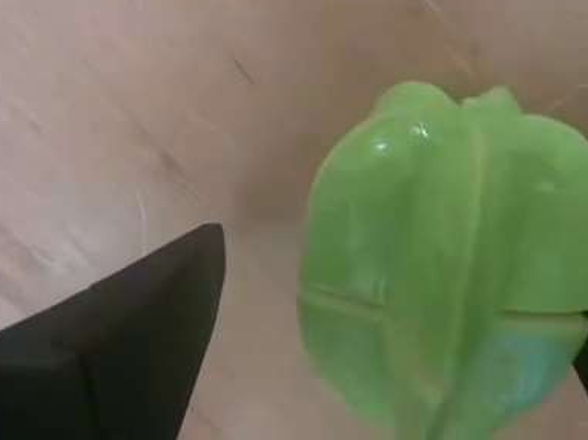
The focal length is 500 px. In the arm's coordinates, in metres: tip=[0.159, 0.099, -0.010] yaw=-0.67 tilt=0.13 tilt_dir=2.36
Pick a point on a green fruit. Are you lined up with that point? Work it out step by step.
Green fruit: pixel (456, 256)
Where the gripper would land: (391, 247)
Offset right in the picture ≈ 0.010 m
Offset up in the picture ≈ 0.017 m
Picture right, in the arm's axes = (cos(yaw), sin(yaw)) = (cos(-0.67), sin(-0.67)) = (0.784, -0.621)
Picture up, in the arm's axes = (-sin(yaw), cos(yaw)) = (0.621, 0.784)
Move = offset right * picture right + offset up * picture up = 0.010 * (0.784, -0.621) + 0.017 * (0.621, 0.784) = (0.018, 0.007) m
Goal = tip + move = (0.159, 0.099) + (0.018, 0.007) = (0.177, 0.106) m
Length of the move = sqrt(0.018^2 + 0.007^2) = 0.019 m
Lined up (within 0.02 m)? 0.019 < 0.02, so yes
